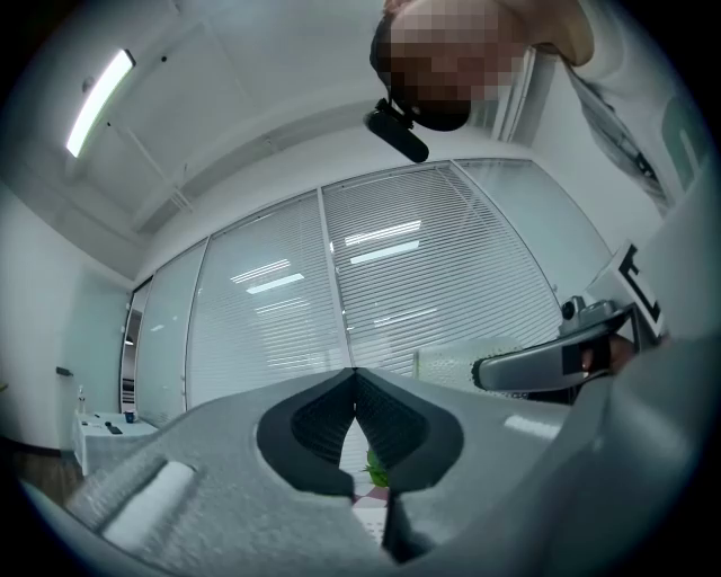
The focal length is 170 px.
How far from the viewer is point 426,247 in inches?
34.70

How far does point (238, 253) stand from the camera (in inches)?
43.75

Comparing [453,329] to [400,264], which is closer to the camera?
[453,329]

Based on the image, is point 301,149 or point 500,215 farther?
point 301,149

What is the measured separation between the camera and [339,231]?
101.6 centimetres

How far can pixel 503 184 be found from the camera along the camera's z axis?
1.01 metres

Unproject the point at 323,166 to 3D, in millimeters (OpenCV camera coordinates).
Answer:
(-332, -1134, 1379)

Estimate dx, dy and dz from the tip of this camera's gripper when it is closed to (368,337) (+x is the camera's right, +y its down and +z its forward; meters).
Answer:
(0.034, 0.171, 0.627)

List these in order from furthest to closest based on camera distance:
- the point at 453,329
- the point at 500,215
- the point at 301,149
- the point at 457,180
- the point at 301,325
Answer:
the point at 301,149
the point at 457,180
the point at 500,215
the point at 301,325
the point at 453,329

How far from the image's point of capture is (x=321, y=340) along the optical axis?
76.2 centimetres

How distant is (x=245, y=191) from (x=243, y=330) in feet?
5.10

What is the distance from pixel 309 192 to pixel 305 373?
128.3 cm

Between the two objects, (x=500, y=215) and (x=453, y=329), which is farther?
(x=500, y=215)

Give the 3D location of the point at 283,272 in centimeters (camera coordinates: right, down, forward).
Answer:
(-45.2, -9.0, 95.9)

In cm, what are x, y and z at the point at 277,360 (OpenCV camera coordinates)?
(-40.1, 35.9, 75.2)

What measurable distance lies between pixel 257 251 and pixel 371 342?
0.97 metres

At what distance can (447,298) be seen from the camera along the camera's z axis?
0.75 meters

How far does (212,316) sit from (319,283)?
31.27 inches

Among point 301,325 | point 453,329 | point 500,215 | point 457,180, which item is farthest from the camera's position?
point 457,180

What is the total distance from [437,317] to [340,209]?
912 millimetres

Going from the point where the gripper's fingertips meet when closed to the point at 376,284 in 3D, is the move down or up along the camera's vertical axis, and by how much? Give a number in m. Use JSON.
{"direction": "up", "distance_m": 0.066}

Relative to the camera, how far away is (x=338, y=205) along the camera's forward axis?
1.12m

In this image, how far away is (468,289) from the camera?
2.464 ft

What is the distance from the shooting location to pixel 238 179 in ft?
5.53

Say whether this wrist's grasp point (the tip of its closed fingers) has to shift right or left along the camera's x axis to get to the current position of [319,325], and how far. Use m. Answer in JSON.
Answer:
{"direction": "left", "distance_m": 0.200}

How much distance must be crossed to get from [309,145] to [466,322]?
2396 mm

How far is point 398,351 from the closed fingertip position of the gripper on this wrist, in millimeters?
645
